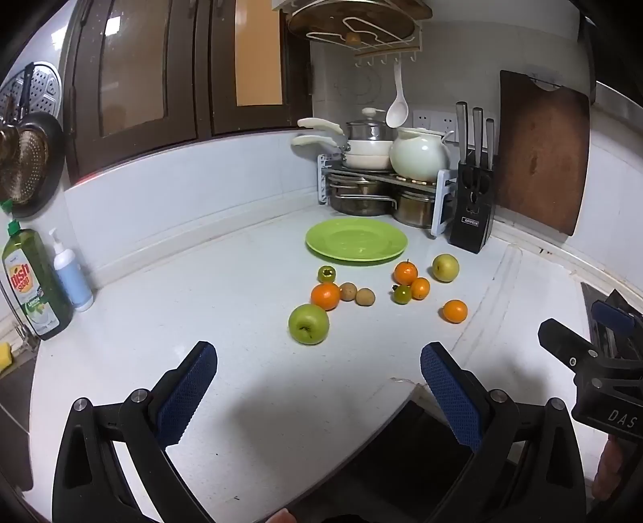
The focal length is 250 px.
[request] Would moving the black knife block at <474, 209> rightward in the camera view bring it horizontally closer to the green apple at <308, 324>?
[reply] no
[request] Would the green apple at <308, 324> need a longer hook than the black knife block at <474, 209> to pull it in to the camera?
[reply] no
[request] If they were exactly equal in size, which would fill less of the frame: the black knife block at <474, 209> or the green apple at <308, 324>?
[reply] the black knife block
